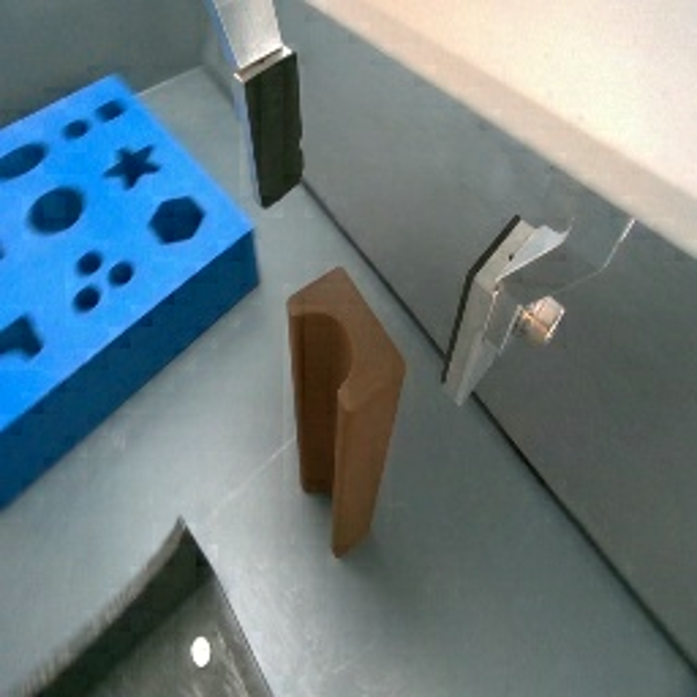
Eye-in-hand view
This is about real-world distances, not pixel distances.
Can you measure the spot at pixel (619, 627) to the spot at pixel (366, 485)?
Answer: 7.3 inches
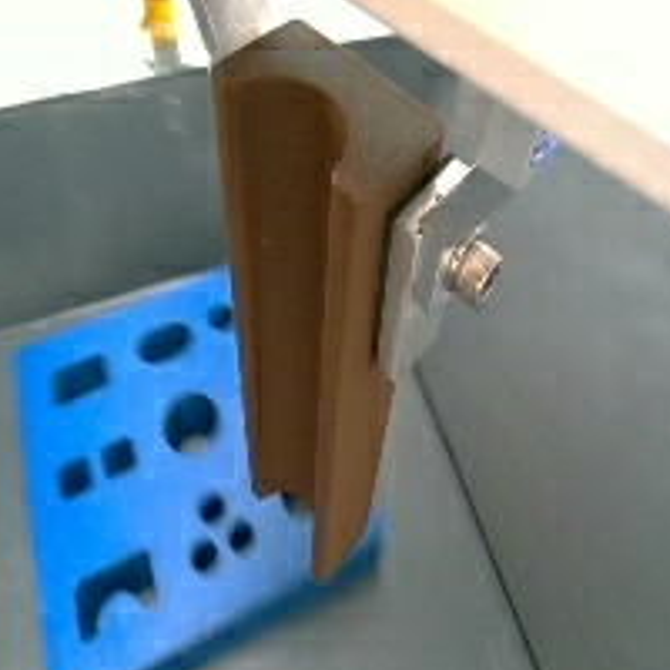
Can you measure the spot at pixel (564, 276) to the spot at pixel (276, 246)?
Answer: 12.8 inches
